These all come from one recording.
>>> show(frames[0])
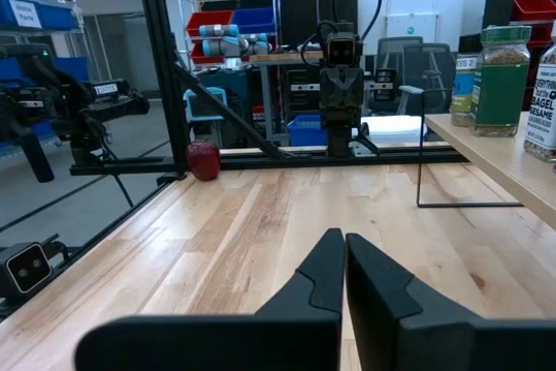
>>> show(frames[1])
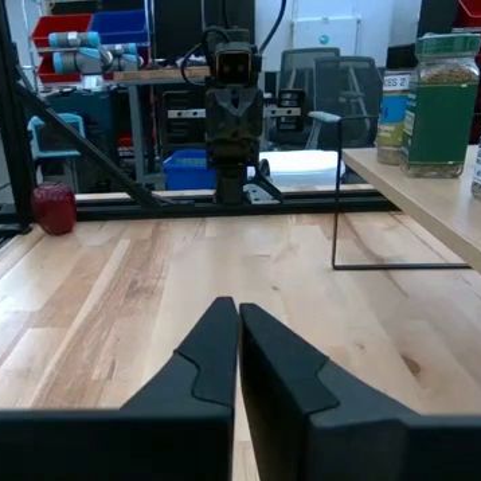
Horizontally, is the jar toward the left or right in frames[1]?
right

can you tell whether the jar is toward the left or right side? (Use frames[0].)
right

